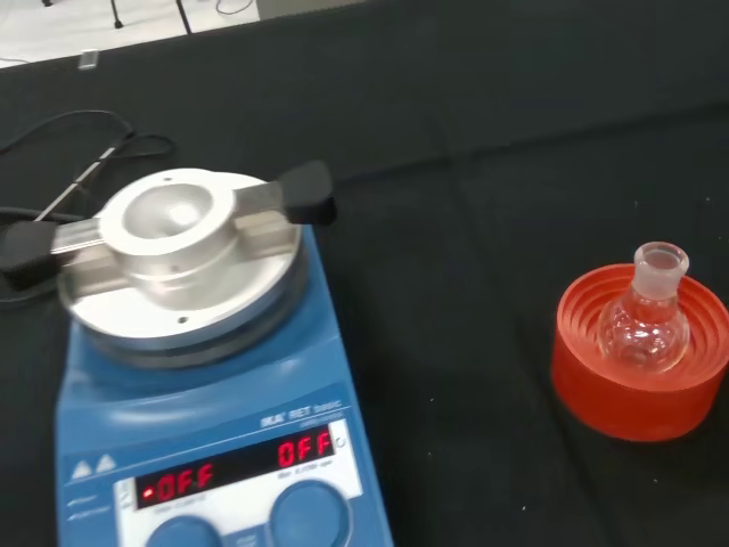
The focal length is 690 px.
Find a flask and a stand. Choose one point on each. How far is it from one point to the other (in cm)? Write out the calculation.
Flask: at (646, 325), depth ≈ 38.2 cm
Stand: at (638, 393), depth ≈ 36.8 cm
Difference across the image ≈ 3.6 cm
Depth difference = 38.2 - 36.8 = 1.4 cm
Distance = √(difference across the image² + depth difference²) = √(3.6² + 1.4²) = 3.9 cm
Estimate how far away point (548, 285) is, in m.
0.49
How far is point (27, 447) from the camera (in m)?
0.44
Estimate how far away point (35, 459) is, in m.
0.43
